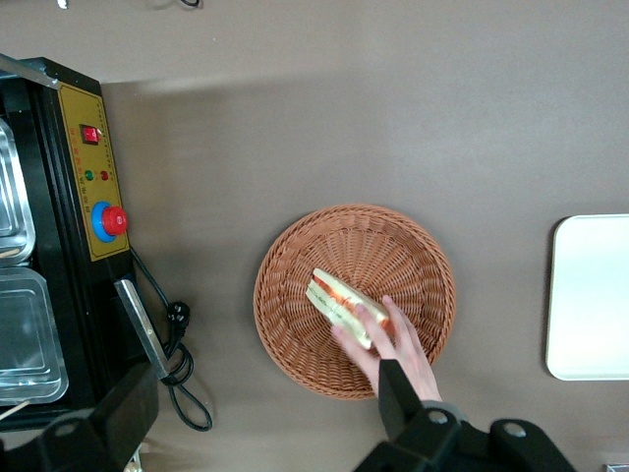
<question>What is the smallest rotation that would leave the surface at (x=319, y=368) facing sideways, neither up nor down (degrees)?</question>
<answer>29</answer>
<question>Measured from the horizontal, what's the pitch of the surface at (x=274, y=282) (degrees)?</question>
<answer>58</answer>
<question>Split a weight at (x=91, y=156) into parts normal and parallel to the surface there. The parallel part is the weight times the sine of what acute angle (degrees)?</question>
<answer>88</answer>
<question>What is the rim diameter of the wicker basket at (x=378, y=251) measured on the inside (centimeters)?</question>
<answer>27.4</answer>
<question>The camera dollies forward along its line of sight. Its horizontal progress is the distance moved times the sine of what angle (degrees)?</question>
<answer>8</answer>
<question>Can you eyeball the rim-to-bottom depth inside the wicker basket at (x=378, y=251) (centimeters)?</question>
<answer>4.9</answer>
